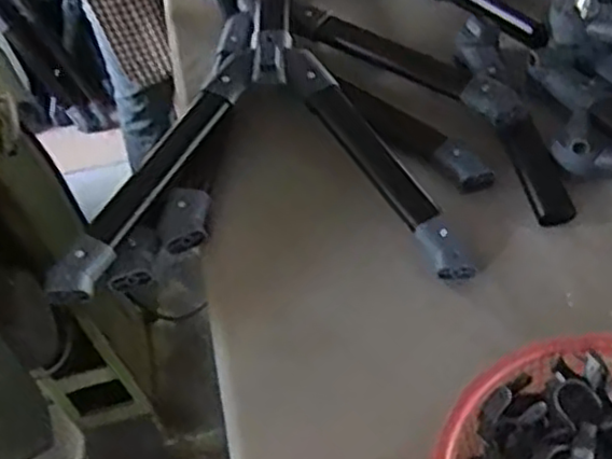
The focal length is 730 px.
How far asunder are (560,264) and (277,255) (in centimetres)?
34.4

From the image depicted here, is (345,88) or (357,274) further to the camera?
(345,88)

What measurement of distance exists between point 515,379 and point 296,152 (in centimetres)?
45.0

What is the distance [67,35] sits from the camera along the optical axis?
2.271 m

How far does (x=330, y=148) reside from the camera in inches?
37.70

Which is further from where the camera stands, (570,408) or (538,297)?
(538,297)

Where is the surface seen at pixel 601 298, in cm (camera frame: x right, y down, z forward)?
(34.1, 7.8, 79.7)

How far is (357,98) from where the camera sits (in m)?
1.012

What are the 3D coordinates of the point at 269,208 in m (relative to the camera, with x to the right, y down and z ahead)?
(-0.043, -0.025, 0.940)

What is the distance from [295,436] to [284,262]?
0.748 ft

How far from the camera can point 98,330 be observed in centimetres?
129.0

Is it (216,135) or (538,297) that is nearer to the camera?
(538,297)

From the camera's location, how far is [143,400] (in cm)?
148.3

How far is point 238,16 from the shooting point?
113.7 centimetres

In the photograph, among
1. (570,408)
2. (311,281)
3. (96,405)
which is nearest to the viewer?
(570,408)

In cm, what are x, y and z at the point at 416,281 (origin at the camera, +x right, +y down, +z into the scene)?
(12.8, 6.0, 83.3)

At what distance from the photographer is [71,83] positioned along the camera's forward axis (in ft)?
7.616

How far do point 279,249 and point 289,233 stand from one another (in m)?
0.024

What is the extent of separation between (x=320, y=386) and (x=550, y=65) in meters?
0.583

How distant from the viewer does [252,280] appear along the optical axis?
900 mm

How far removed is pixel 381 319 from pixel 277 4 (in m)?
0.529

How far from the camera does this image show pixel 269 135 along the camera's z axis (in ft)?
3.272

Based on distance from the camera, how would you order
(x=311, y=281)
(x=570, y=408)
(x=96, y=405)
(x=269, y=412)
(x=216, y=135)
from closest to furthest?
(x=570, y=408)
(x=269, y=412)
(x=311, y=281)
(x=216, y=135)
(x=96, y=405)
